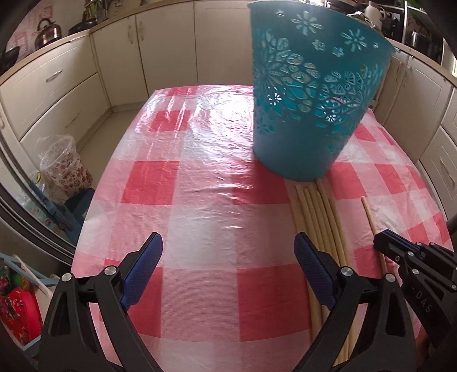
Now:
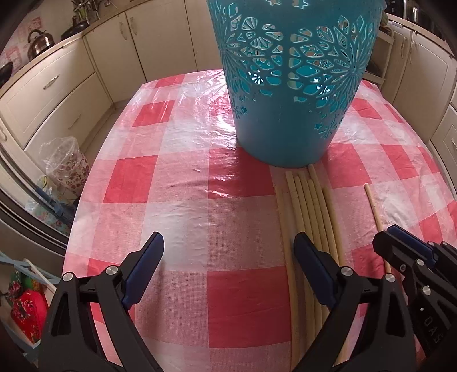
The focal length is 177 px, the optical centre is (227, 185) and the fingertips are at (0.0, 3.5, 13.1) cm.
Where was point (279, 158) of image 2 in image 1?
[293, 172]
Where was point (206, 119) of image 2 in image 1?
[224, 132]
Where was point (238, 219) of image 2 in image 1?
[262, 223]
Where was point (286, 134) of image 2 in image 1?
[304, 152]
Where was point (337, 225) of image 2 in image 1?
[341, 230]
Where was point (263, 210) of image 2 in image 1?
[282, 216]
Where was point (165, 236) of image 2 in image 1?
[193, 238]
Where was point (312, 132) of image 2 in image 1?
[325, 152]
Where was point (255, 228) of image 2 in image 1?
[276, 231]
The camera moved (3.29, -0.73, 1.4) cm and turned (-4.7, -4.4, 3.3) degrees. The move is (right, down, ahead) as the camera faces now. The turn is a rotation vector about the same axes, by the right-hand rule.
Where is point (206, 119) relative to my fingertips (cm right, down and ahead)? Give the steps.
Same point in image 1: (224, 132)
Lens distortion: small
Corrected for the turn = (224, 132) rotated by (4.7, 4.4, -3.3) degrees = (234, 116)
Disparity in x = 234 - 206 = 28 px
Pixels from centre = 234 - 227 = 7 px
Depth = (focal length * move right - pixels from centre * move ahead) / disparity = (177 * 3.29 - 7 * 1.4) / 28 = (582.33 - 9.8) / 28 = 572.53 / 28 = 20.4 cm
Right of the camera: about -2.5 cm
Down from the camera: about -8.1 cm
From the fingertips = (right, down, depth) - fingertips = (-2.5, -8.1, 20.4) - (0.0, 3.5, 13.1) = (-2.5, -11.6, 7.3) cm
Would the fingertips close on that exact spot? no
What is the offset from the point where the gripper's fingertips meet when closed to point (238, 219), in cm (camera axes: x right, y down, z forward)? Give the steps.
Same point in image 1: (262, 223)
Lens distortion: small
Corrected for the turn = (262, 223) rotated by (4.7, 4.4, -3.3) degrees = (278, 206)
Disparity in x = 278 - 238 = 40 px
Pixels from centre = 278 - 227 = 51 px
Depth = (focal length * move right - pixels from centre * move ahead) / disparity = (177 * 3.29 - 51 * 1.4) / 40 = (582.33 - 71.4) / 40 = 510.93 / 40 = 12.8 cm
Right of the camera = (x - centre x) * depth / focal length = (238 - 227) * 12.8 / 177 = 0.8 cm
Down from the camera = (y - centre y) * depth / focal length = (219 - 185) * 12.8 / 177 = 2.5 cm
From the fingertips = (right, down, depth) - fingertips = (0.8, 2.5, 12.8) - (0.0, 3.5, 13.1) = (0.8, -1.0, -0.3) cm
Would the fingertips close on that exact spot? maybe
